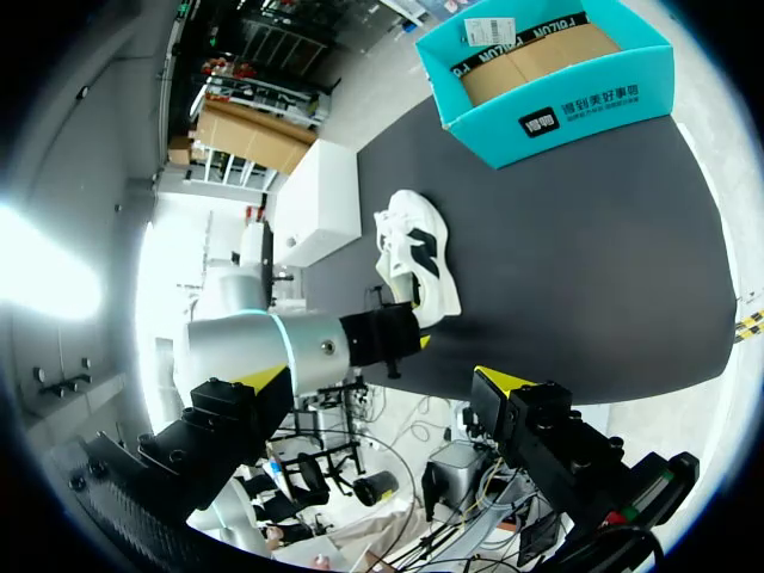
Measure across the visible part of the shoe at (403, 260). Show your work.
Actual size ≈ 12.8 cm
Endpoints: (377, 265), (444, 253)
Size in pixels = √((444 - 377)² + (265 - 253)²) = 68 px
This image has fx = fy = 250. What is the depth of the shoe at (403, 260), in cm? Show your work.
Distance from the camera = focal length · actual size / size in pixels = 250 · 12.8 / 68 = 47.1 cm
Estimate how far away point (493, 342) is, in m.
0.39
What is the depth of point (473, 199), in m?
0.43
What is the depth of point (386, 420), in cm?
167.7
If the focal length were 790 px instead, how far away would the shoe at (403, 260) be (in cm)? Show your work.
Distance from the camera = focal length · actual size / size in pixels = 790 · 12.8 / 68 = 148.7 cm
